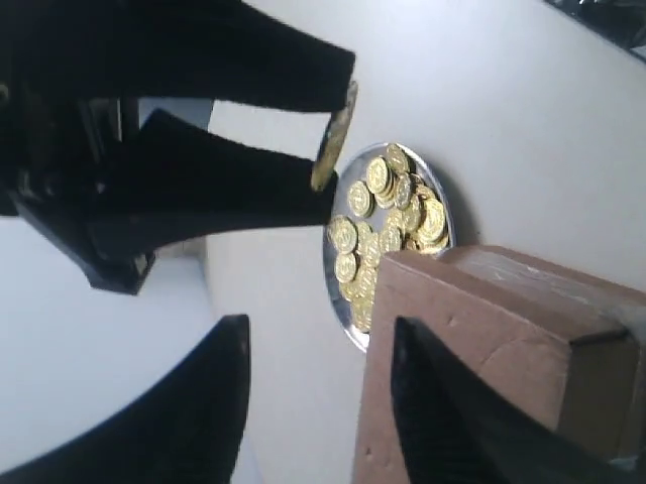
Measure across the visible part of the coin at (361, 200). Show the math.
Actual size ≈ 3.6 cm
Opposite edges: (361, 180), (361, 216)
Size in the image = 216 - 180 = 36 px
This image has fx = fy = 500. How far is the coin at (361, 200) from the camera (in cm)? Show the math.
Depth = focal length * actual size / size in the image = 500 * 3.6 / 36 = 50.0 cm
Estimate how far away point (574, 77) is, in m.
0.321
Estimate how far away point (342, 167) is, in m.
0.555
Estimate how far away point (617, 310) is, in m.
0.241
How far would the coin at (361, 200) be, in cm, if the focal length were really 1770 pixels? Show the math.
Depth = focal length * actual size / size in the image = 1770 * 3.6 / 36 = 177.0 cm
